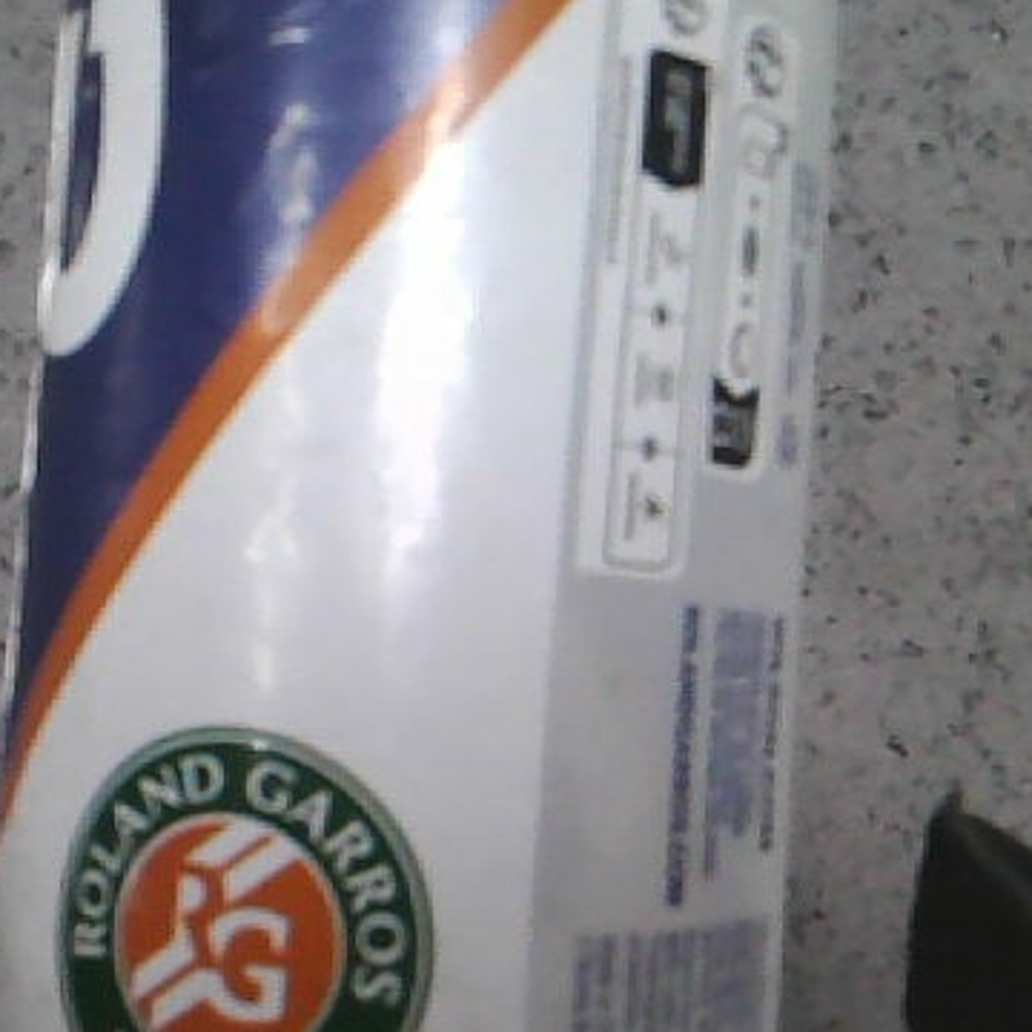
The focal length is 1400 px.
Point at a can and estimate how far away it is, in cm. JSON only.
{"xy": [382, 921], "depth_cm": 8.4}
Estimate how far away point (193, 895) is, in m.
0.085
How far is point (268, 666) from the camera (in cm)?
8.4
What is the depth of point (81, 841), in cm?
8.7
